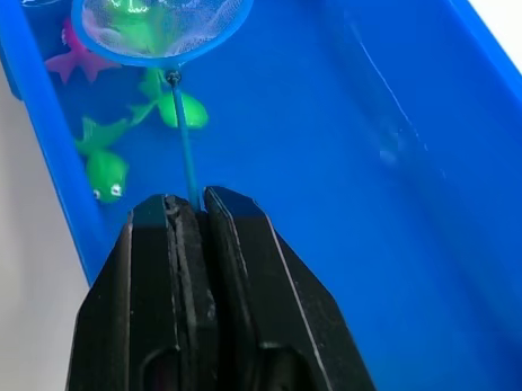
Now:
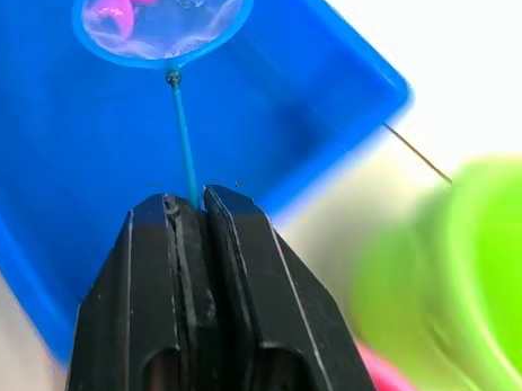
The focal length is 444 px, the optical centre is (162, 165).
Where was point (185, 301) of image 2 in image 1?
on the gripper
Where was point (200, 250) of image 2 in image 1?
on the gripper
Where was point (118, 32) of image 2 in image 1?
moved
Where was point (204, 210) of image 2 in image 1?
on the gripper
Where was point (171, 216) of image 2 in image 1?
on the gripper
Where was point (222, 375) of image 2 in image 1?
on the gripper
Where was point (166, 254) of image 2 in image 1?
on the gripper
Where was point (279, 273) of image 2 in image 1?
on the gripper
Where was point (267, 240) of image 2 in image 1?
on the gripper
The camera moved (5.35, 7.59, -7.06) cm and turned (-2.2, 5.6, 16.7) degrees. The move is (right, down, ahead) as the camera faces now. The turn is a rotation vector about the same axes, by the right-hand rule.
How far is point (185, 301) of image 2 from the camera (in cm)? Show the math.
Match in image 1: it moves with the camera, so can't triangulate
Depth ≈ 6.2 cm
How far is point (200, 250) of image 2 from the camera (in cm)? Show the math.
Match in image 1: it moves with the camera, so can't triangulate
Depth ≈ 7.0 cm
